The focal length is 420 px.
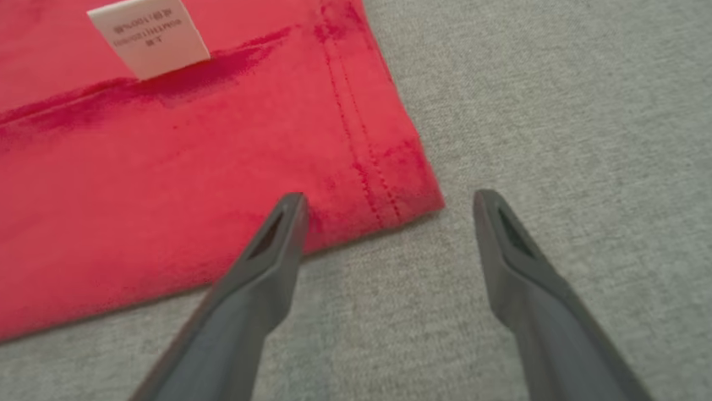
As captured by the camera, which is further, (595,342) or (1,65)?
(1,65)

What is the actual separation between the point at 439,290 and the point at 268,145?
0.071 metres

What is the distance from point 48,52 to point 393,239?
202 millimetres

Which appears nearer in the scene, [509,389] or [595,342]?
[595,342]

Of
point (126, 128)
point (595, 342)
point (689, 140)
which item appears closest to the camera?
point (595, 342)

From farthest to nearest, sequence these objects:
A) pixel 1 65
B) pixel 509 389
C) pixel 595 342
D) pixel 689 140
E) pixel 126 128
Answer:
pixel 1 65 → pixel 126 128 → pixel 689 140 → pixel 509 389 → pixel 595 342

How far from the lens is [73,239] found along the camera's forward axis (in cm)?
13.1

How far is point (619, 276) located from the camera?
0.336 ft

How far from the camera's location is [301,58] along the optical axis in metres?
0.163

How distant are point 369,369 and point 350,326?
0.44 inches

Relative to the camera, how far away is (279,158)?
5.28 inches

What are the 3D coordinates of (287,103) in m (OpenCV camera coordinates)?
(-0.024, -0.035, 0.149)

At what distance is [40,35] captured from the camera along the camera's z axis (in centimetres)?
21.7

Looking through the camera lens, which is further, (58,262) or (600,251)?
(58,262)

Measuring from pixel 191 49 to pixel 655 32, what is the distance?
0.563 ft

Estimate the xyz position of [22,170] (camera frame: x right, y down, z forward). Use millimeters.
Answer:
(-120, -11, 152)

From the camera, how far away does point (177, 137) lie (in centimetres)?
14.9

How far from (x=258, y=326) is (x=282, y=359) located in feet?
0.103

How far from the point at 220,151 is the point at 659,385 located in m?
0.136

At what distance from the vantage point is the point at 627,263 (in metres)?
0.104

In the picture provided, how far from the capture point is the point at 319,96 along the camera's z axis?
0.147m

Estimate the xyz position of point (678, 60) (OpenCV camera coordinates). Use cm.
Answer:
(11.3, -4.9, 13.7)

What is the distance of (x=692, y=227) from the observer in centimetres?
10.5
